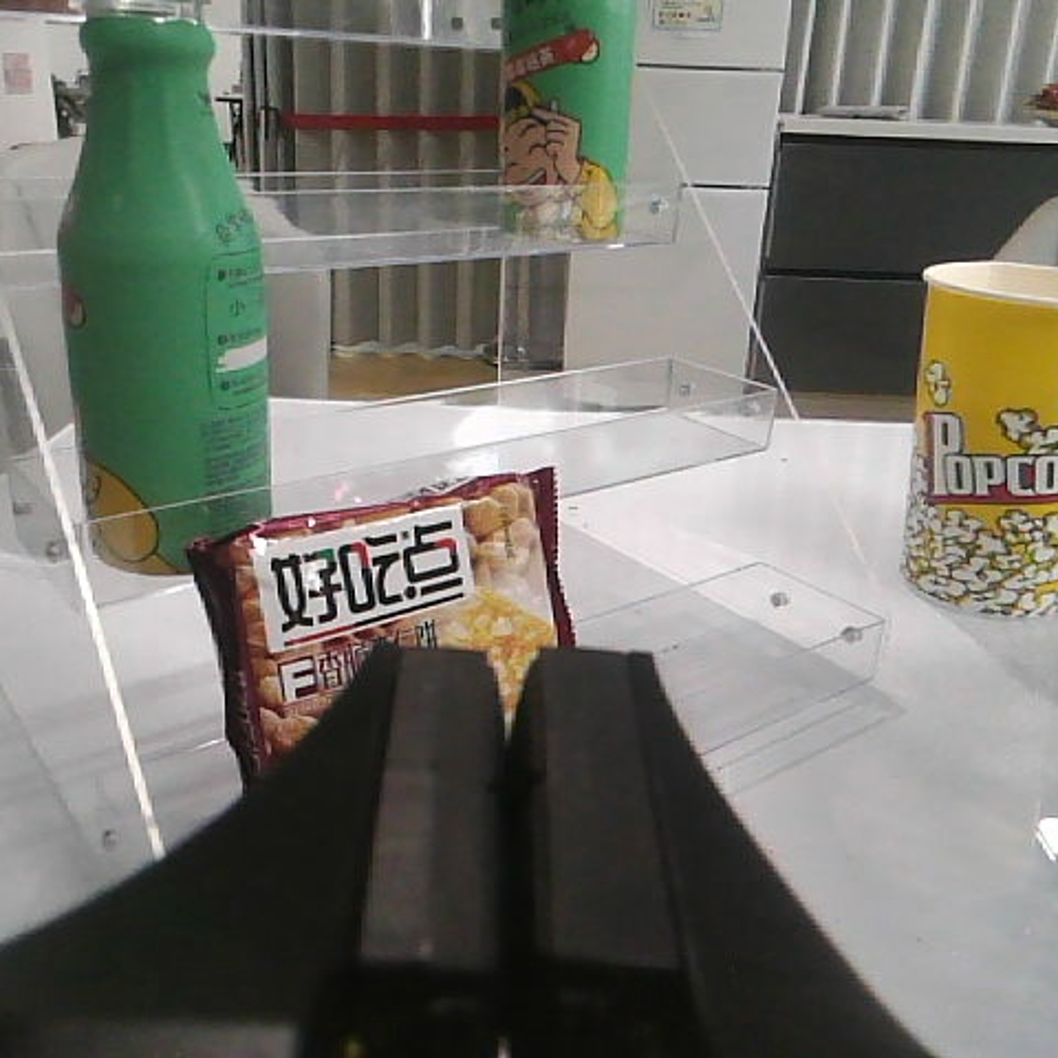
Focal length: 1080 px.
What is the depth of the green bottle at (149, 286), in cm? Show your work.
Actual size ≈ 6.3 cm
Opposite edges: (63, 292), (264, 278)
Size in pixels = sqrt((264 - 63)^2 + (292 - 278)^2) = 201 px
Depth = focal length * actual size / size in pixels = 1080 * 6.3 / 201 = 33.9 cm
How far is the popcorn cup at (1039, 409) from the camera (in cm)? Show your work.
Actual size ≈ 19.2 cm
Opposite edges: (1023, 616), (1051, 267)
Size in pixels = sqrt((1051 - 1023)^2 + (616 - 267)^2) = 350 px
Depth = focal length * actual size / size in pixels = 1080 * 19.2 / 350 = 59.2 cm
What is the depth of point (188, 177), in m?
0.341
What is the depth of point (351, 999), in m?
0.070
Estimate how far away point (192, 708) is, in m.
0.478
